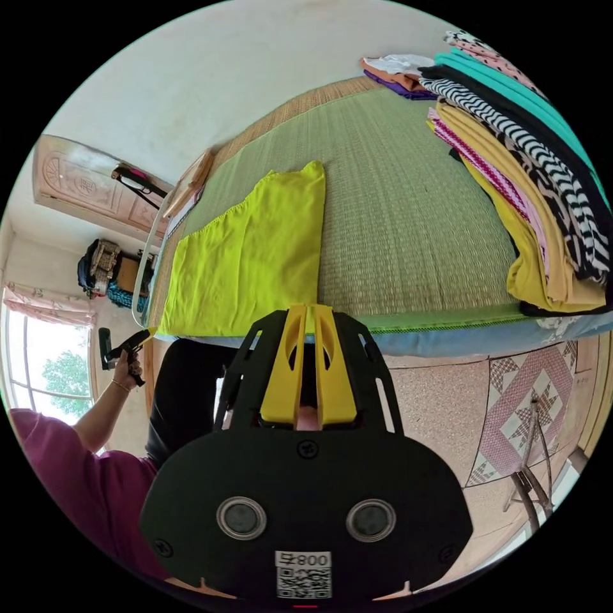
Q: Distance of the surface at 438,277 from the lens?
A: 8.3 in.
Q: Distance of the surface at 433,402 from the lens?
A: 26.8 in.
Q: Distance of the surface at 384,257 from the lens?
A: 10.1 in.
